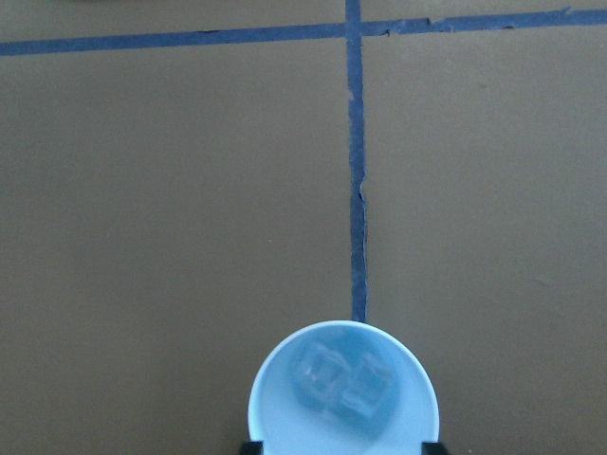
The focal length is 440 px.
the depth at the spot at pixel (175, 132)? Tell me briefly.
Depth: 284 mm.

What's the camera depth reading for the spot at pixel (507, 157)? Tell me briefly.
267 mm, roughly.

If you stretched a string from the spot at pixel (172, 121) straight to the spot at pixel (174, 400), how long would it be? Tell me briefly.
approx 175 mm

How far is it from the spot at pixel (175, 132) over to the spot at pixel (228, 435)? Answer in a sentence.
I'd say 191 mm.

Let me check the distance from the spot at pixel (35, 63) to the spot at pixel (148, 177). Tell me briefly.
About 115 mm, straight-line.

Find the depth of the spot at pixel (35, 63). Tell me briefly.
Approximately 296 mm.

The spot at pixel (174, 400) — depth? Tell me briefly.
Roughly 265 mm.

